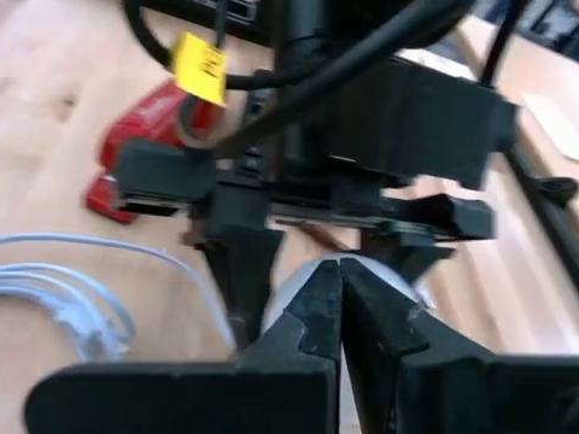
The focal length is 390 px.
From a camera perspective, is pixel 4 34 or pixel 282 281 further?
pixel 4 34

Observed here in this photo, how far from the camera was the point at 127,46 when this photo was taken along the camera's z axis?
0.425 metres

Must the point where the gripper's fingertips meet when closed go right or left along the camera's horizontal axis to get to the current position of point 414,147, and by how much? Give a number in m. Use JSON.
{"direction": "right", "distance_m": 0.025}

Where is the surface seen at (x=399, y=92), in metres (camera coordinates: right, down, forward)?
(0.034, -0.038, 0.120)

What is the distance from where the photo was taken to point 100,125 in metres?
0.342

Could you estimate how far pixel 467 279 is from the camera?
1.233ft

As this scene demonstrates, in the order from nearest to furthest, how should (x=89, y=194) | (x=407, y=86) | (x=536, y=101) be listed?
1. (x=407, y=86)
2. (x=89, y=194)
3. (x=536, y=101)

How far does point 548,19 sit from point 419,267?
4.159 metres

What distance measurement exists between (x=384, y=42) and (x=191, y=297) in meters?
0.220

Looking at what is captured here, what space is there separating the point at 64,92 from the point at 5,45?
0.076m

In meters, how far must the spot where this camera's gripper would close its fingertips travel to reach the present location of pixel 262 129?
0.052

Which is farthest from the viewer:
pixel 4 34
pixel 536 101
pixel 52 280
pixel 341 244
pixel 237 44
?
pixel 536 101

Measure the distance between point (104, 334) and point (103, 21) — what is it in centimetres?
36.4

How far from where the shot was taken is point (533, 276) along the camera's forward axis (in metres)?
0.414

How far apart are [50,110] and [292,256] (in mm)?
237

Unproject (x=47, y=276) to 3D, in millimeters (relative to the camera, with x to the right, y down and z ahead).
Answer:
(-150, 37, 247)

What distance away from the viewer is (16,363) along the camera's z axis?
216 millimetres

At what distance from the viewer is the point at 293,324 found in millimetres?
69

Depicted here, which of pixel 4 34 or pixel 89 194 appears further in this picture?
pixel 4 34

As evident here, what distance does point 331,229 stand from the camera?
0.353 meters

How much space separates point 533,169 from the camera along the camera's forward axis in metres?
0.535

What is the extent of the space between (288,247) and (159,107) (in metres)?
0.147

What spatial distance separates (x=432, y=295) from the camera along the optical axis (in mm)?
347

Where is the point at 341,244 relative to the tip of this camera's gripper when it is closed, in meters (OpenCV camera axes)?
(0.032, 0.005, 0.234)

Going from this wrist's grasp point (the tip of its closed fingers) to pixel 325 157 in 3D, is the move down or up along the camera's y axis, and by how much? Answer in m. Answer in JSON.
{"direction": "up", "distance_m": 0.042}

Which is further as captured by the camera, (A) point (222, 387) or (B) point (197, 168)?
(B) point (197, 168)

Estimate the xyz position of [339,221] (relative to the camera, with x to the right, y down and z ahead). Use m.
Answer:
(0.023, 0.002, 0.182)
